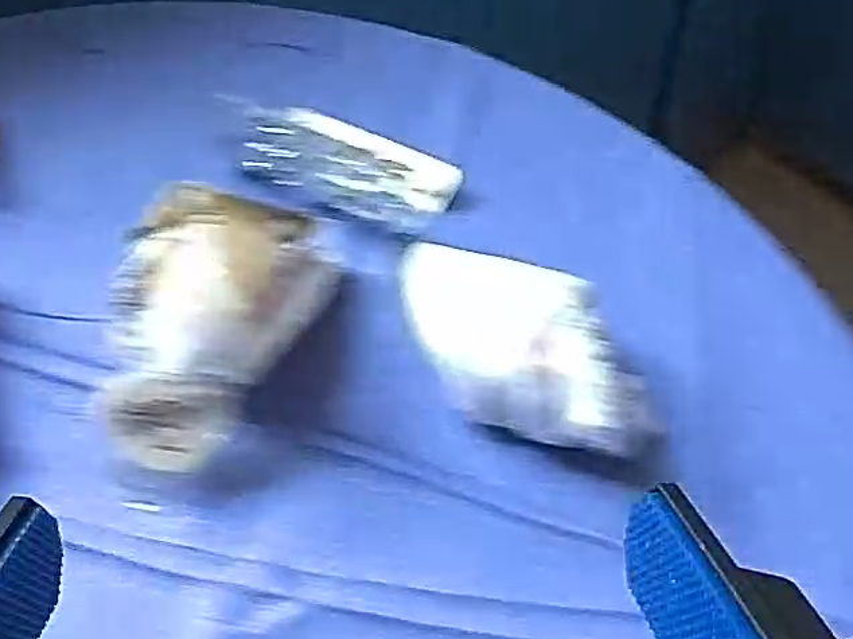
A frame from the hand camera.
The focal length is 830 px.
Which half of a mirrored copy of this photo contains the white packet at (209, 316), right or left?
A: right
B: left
A
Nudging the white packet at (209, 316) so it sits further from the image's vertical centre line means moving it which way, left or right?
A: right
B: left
B
